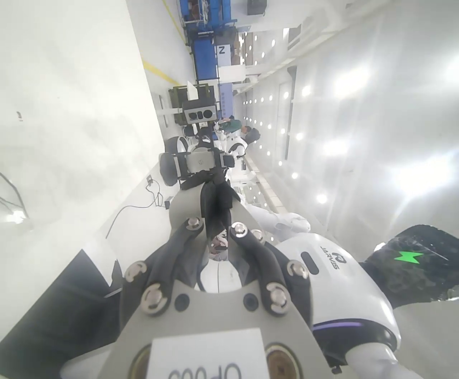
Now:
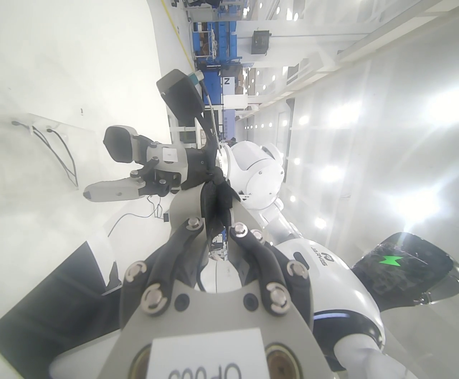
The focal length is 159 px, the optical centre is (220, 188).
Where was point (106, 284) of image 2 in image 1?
[109, 285]
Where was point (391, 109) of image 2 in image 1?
[404, 72]
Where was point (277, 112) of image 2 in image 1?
[277, 83]
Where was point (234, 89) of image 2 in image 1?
[230, 58]
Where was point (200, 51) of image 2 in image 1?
[190, 16]
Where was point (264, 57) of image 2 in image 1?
[262, 18]
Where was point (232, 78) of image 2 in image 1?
[227, 46]
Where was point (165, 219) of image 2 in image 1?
[166, 207]
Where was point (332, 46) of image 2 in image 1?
[340, 0]
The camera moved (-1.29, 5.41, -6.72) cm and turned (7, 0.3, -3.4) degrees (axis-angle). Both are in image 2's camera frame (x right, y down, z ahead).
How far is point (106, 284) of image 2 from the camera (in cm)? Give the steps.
Same point in image 1: (109, 285)
Lens distortion: small
Corrected for the turn = (109, 285) rotated by (-7, -0.3, 3.4) degrees = (91, 307)
Shift in y = 307 - 284 = 23 px
Pixels from centre = 307 - 188 = 119 px
Depth = (focal length * move down - pixels from centre * move ahead) / shift = (159 * 5.41 - 119 * (-6.72)) / 23 = (860.19 - (-799.68)) / 23 = 1659.87 / 23 = 72.2 cm
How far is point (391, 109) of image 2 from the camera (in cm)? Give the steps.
Same point in image 1: (404, 72)
Lens distortion: small
Corrected for the turn = (404, 72) rotated by (-7, -0.3, 3.4) degrees = (395, 110)
Shift in x = 395 - 391 = 4 px, too small to triangulate
Depth ≈ 301.0 cm
